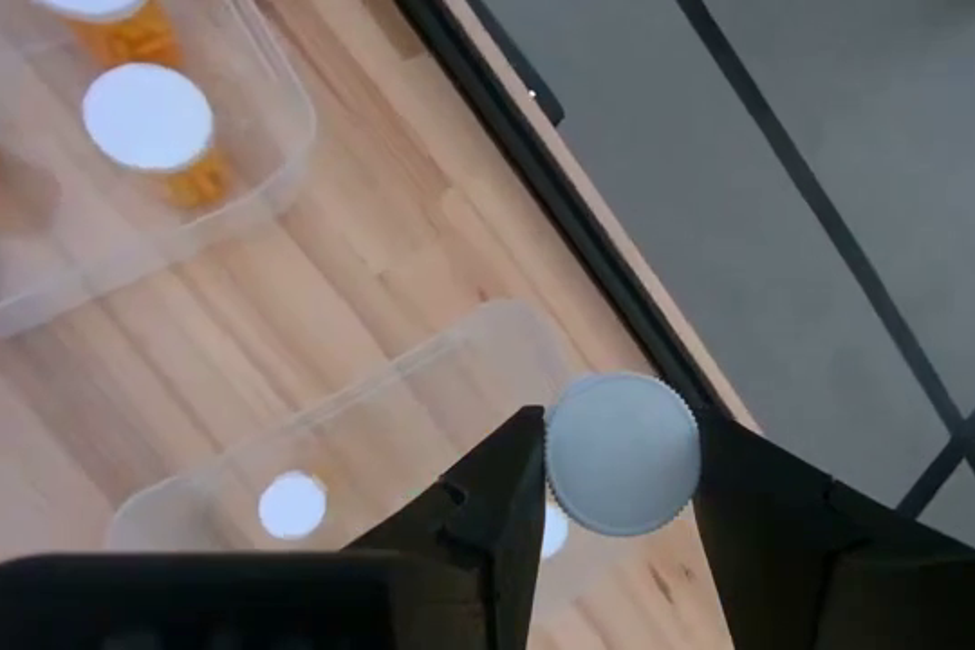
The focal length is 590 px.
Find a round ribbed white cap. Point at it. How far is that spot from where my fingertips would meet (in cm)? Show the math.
Where the fingertips would meet: pixel (628, 430), depth ≈ 10.9 cm
Round ribbed white cap: pixel (622, 457), depth ≈ 9.7 cm
Ahead = object depth - fingertip depth = 9.7 - 10.9 = -1.2 cm
Right of the fingertips ≈ -0.2 cm
Down from the fingertips ≈ 0.2 cm
Straight-line distance = sqrt(ahead^2 + right^2 + down^2) = sqrt((-1.2)^2 + (-0.2)^2 + 0.2^2) = 1.2 cm
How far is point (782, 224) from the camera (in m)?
1.43
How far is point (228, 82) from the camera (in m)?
0.32
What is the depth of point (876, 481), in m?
1.43
